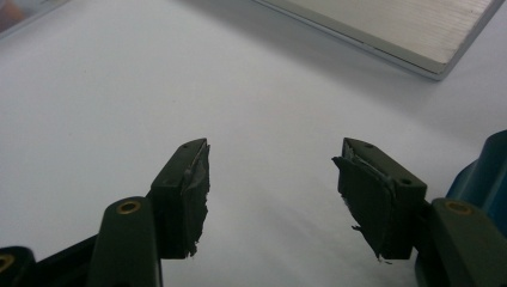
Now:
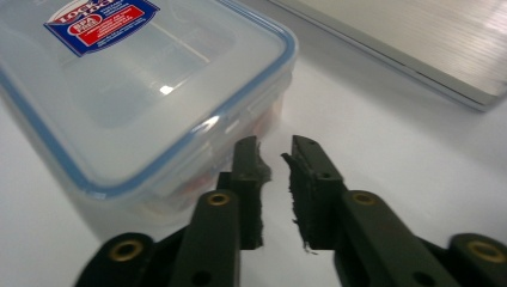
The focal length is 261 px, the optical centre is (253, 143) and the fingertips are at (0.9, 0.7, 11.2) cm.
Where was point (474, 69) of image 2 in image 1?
[428, 41]
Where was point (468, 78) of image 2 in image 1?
[421, 49]
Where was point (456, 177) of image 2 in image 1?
[409, 143]
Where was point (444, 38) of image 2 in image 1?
[400, 14]
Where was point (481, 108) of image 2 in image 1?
[435, 77]
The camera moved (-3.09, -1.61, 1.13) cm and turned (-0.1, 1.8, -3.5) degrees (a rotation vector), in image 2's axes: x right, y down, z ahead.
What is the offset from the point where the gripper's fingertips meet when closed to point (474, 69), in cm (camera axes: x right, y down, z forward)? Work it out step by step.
Same point in image 1: (428, 41)
Lens distortion: small
Corrected for the turn = (428, 41) rotated by (0.1, -1.8, 3.5) degrees = (422, 53)
Disparity in x = 422 − 474 = -52 px
Pixels from centre = 422 − 253 = 169 px
Depth = (focal length × move right − pixels from centre × move ahead) ÷ disparity = (261 × (-3.09) − 169 × 1.13) ÷ (-52) = (-806.49 − 190.97) ÷ (-52) = -997.46 ÷ (-52) = 19.2 cm
Right of the camera ≈ 16.5 cm
Down from the camera ≈ -5.5 cm
From the fingertips = (right, down, depth) − fingertips = (16.5, -5.5, 19.2) − (0.9, 0.7, 11.2) = (15.6, -6.2, 8.0) cm
Is that point where the fingertips would close? no
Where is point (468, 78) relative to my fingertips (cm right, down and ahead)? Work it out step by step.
Same point in image 1: (421, 49)
Lens distortion: small
Corrected for the turn = (421, 49) rotated by (0.1, -1.8, 3.5) degrees = (415, 60)
Disparity in x = 415 − 468 = -53 px
Pixels from centre = 415 − 253 = 162 px
Depth = (focal length × move right − pixels from centre × move ahead) ÷ disparity = (261 × (-3.09) − 162 × 1.13) ÷ (-53) = (-806.49 − 183.06) ÷ (-53) = -989.55 ÷ (-53) = 18.7 cm
Right of the camera ≈ 15.6 cm
Down from the camera ≈ -4.7 cm
From the fingertips = (right, down, depth) − fingertips = (15.6, -4.7, 18.7) − (0.9, 0.7, 11.2) = (14.7, -5.4, 7.5) cm
Is that point where the fingertips would close? no
